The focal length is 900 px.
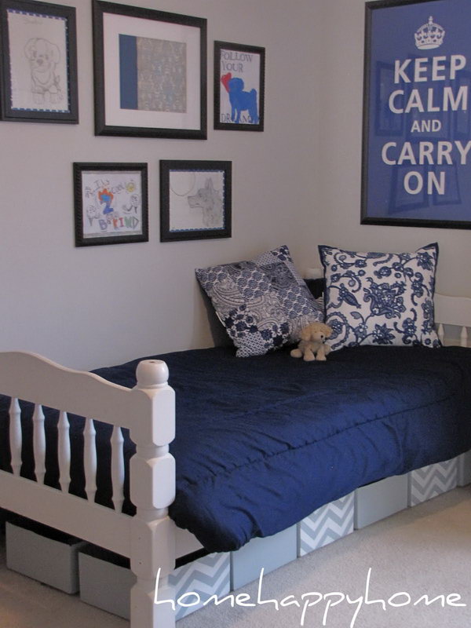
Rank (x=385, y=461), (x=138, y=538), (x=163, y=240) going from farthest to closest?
1. (x=163, y=240)
2. (x=385, y=461)
3. (x=138, y=538)

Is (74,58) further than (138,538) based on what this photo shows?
Yes

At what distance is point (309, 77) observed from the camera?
4.07m

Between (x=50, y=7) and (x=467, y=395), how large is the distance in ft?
6.56

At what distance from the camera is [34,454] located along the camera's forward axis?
251 cm

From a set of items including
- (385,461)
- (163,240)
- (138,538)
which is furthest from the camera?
(163,240)

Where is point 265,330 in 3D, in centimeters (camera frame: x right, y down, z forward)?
(12, 6, 351)

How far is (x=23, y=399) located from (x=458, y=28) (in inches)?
91.1

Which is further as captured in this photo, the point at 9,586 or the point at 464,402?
the point at 464,402

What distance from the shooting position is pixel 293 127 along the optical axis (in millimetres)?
4023

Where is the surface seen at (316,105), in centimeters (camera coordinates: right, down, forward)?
(37, -96, 412)

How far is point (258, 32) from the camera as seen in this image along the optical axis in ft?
12.4

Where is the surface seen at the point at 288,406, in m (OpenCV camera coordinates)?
(0.16, 0.29, 2.79)

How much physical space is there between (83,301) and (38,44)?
90cm

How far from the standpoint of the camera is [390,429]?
9.62ft

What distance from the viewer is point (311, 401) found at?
9.36 feet

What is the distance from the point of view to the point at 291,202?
13.4 ft

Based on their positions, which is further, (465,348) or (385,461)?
(465,348)

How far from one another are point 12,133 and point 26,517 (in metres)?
1.24

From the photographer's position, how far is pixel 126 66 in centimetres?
328

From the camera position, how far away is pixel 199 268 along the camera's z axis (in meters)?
3.69

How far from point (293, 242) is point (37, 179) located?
141 cm

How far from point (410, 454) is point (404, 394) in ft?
0.66
